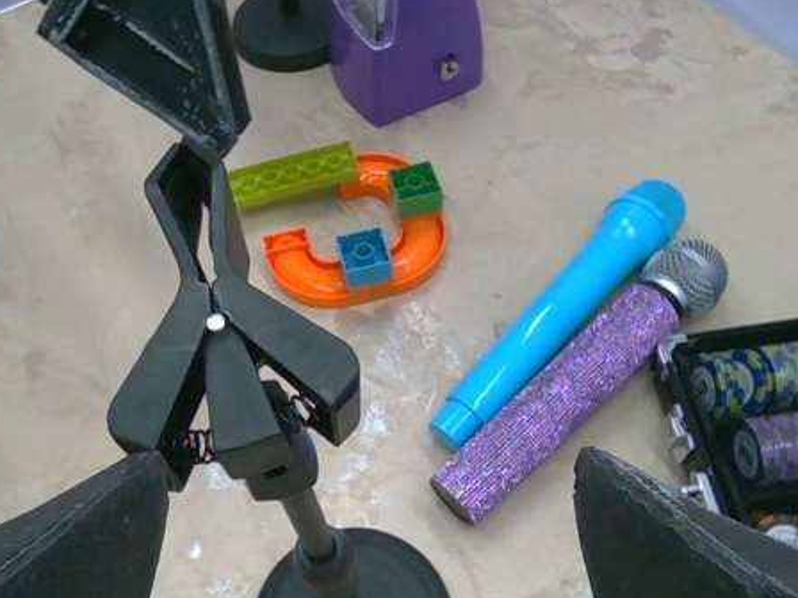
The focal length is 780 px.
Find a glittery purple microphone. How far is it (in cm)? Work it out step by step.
Pixel: (677, 290)
Opposite edges: (559, 355), (604, 400)
Apparent size = √((604 - 559)² + (400 - 355)²) = 64 px
Actual size ≈ 3.7 cm
Distance from the camera = focal length × actual size / apparent size = 780 × 3.7 / 64 = 45.1 cm
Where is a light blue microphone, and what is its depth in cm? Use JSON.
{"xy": [640, 221], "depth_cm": 50.1}
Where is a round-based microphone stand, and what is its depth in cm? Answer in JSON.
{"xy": [284, 16], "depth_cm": 67.1}
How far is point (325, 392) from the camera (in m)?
0.155
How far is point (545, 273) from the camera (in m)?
0.537
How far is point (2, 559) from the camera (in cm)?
9.0
